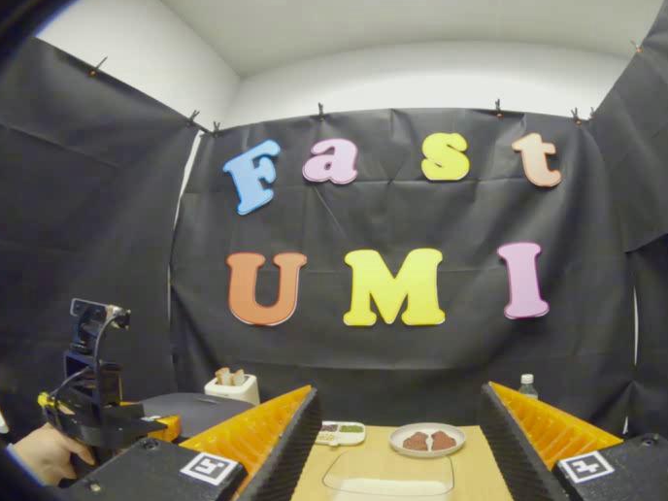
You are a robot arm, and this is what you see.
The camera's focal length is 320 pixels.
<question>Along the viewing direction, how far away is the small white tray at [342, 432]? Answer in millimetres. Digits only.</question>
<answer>749</answer>
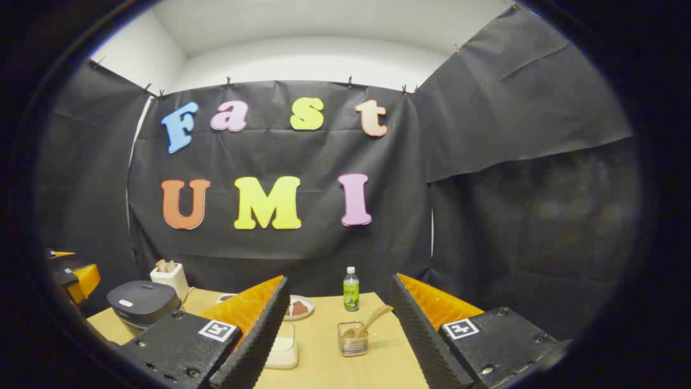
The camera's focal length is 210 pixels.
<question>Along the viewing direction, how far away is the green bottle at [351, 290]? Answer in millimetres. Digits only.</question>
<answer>709</answer>
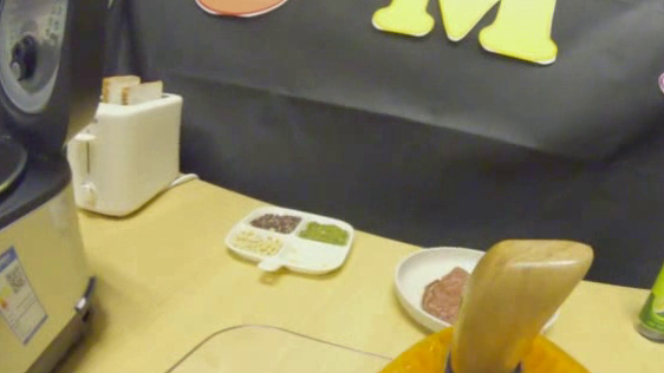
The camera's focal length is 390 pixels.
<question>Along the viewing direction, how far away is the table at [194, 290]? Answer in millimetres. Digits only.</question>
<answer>380</answer>
